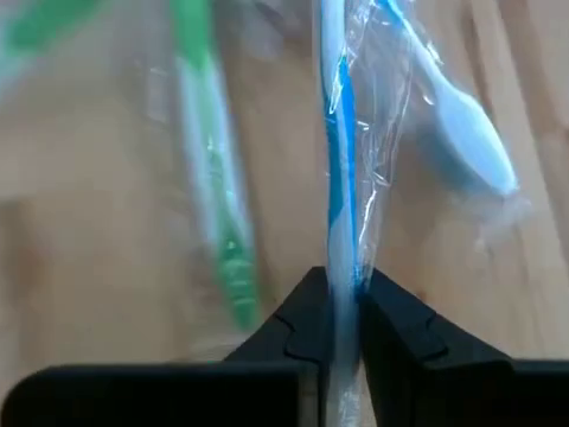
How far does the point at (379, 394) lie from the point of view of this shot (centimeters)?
7.7 centimeters
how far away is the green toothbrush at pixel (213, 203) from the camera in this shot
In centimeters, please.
12.0 centimeters
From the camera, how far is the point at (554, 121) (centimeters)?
10.9 centimeters
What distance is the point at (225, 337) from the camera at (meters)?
0.118 meters
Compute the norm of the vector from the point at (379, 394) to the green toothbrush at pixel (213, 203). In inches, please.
2.8 inches
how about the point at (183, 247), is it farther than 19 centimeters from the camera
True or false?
False
